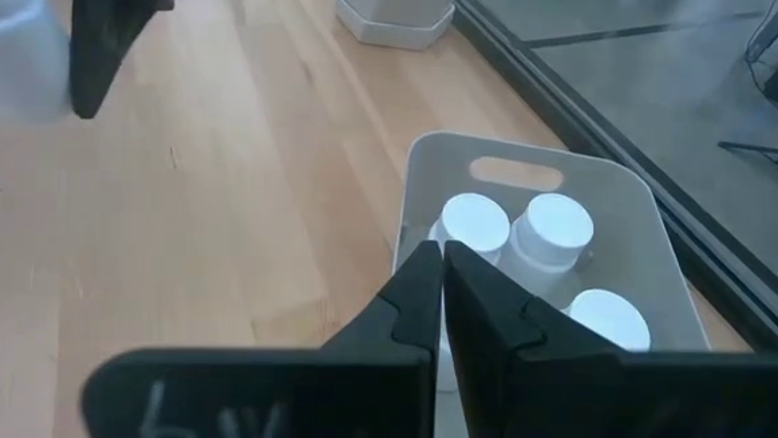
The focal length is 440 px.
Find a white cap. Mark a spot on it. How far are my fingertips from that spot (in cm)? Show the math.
Where the fingertips would meet: pixel (440, 270), depth ≈ 10.9 cm
White cap: pixel (601, 310), depth ≈ 20.0 cm
Ahead = object depth - fingertip depth = 20.0 - 10.9 = 9.1 cm
Right of the fingertips ≈ 8.4 cm
Down from the fingertips ≈ 3.4 cm
Straight-line distance = √(ahead² + right² + down²) = √(9.1² + 8.4² + 3.4²) = 12.8 cm
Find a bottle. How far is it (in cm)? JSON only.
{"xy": [20, 40], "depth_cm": 16.7}
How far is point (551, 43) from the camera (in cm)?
243.2
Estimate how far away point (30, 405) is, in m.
0.204
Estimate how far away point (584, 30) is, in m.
2.598
